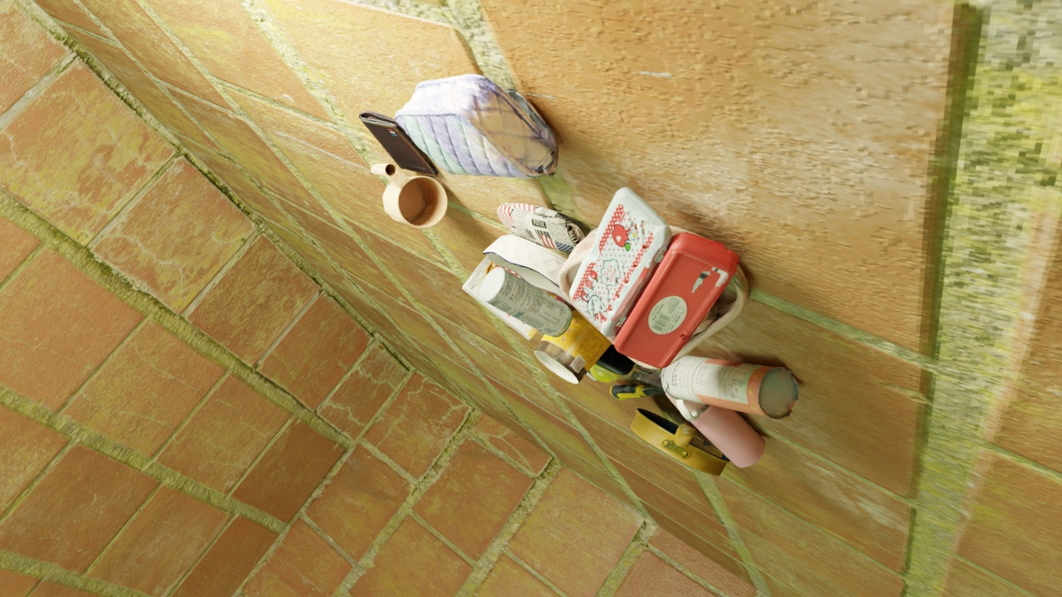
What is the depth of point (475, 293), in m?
1.365
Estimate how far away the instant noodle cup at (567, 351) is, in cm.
129.8
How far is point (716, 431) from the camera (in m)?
1.202
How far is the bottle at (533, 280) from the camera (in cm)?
129.3
